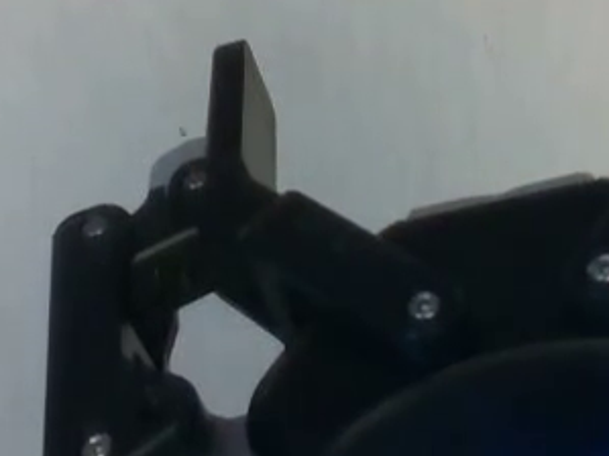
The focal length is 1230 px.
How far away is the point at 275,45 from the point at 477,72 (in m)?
0.077

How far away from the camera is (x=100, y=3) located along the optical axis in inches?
18.45

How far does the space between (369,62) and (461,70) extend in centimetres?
3.5

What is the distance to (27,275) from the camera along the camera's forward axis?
53.6 centimetres

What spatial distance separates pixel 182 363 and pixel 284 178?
0.352ft

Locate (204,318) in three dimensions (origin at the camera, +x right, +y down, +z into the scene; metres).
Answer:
(-0.043, 0.039, 0.540)

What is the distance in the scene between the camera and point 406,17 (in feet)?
1.507

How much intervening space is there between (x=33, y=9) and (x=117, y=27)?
0.032 meters

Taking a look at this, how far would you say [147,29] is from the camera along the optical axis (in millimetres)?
473

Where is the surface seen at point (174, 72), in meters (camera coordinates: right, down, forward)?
(-0.051, -0.061, 0.480)

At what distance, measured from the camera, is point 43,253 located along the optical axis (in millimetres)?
530

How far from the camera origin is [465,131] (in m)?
0.481

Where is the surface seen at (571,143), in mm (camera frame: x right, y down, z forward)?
(104, -33, 479)

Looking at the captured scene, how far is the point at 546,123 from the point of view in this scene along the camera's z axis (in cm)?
47.6

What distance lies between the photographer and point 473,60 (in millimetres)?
466

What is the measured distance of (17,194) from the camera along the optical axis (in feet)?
1.692

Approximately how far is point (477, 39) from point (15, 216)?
0.677 ft
